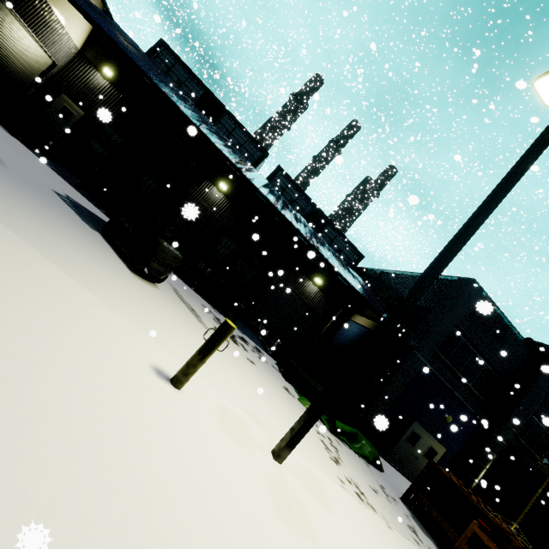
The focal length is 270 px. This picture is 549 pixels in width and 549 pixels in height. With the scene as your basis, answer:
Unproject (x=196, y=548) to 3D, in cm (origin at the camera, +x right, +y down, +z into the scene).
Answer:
(-59, 210, 210)

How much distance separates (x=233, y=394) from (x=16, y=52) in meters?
20.0

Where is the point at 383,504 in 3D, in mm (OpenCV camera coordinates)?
(2960, 6234, 7430)

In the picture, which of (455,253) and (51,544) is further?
(455,253)

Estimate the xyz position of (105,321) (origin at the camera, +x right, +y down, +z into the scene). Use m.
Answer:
(-2.40, 0.66, 3.90)

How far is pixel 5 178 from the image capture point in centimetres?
616

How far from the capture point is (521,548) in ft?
22.3

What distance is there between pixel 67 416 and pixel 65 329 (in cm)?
124

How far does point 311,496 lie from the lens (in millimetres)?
4266

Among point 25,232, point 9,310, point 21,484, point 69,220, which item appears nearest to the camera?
point 21,484

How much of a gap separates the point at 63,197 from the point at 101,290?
224 inches

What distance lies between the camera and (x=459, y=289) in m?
14.7

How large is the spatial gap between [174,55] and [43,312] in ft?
79.0

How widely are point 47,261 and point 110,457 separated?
3.26 metres

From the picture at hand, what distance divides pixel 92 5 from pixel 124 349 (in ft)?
62.6

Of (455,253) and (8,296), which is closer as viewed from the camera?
(8,296)

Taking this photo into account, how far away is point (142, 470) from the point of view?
7.58ft

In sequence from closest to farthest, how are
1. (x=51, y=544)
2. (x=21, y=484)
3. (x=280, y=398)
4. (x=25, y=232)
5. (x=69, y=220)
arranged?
(x=51, y=544) → (x=21, y=484) → (x=25, y=232) → (x=69, y=220) → (x=280, y=398)

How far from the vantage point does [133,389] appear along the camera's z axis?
3.11 metres

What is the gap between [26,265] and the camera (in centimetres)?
356

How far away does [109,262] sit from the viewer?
678 centimetres

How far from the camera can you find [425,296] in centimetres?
1661

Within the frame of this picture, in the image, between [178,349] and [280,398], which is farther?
[280,398]
